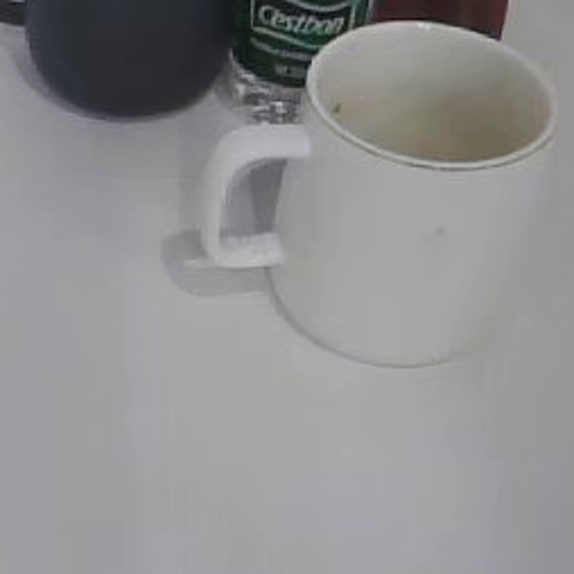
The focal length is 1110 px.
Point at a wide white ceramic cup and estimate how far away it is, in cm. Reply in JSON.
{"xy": [394, 96], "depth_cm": 40.3}
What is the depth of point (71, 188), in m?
0.448
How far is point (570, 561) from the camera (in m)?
0.340
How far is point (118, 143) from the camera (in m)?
0.470
